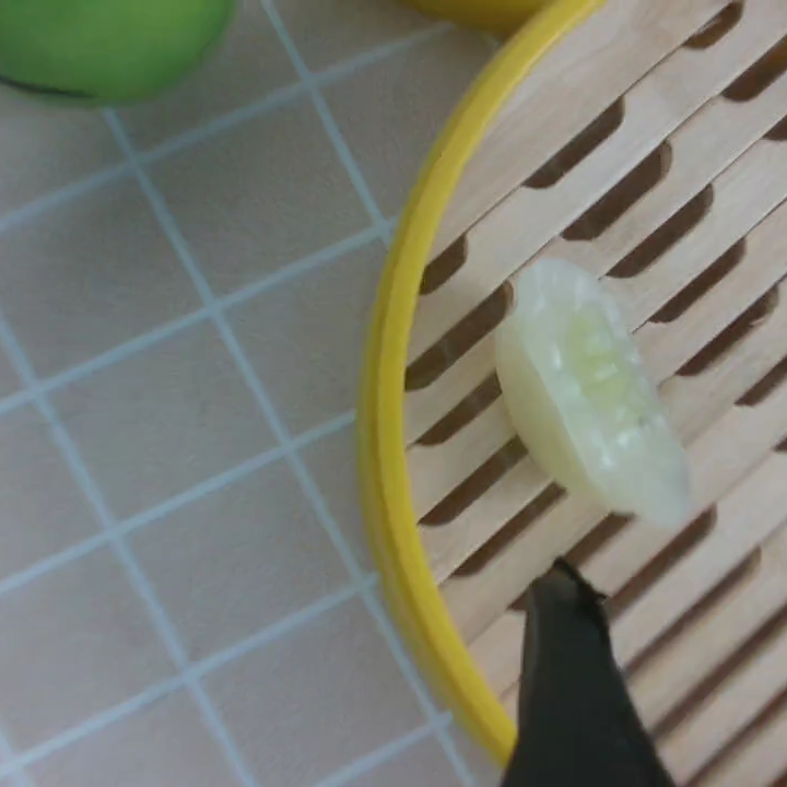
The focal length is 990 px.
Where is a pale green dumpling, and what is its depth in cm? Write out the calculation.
Location: (597, 435)
Endpoints: (523, 271), (632, 511)
Span in pixels = √((632 − 523)² + (511 − 271)²) = 264 px
Real span ≈ 5.4 cm
Depth = focal length × real span ÷ span in pixels = 990 × 5.4 ÷ 264 = 20.2 cm
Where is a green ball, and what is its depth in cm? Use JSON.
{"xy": [78, 50], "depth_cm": 19.7}
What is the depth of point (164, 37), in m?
0.205
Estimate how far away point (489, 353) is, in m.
0.207
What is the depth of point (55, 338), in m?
0.240
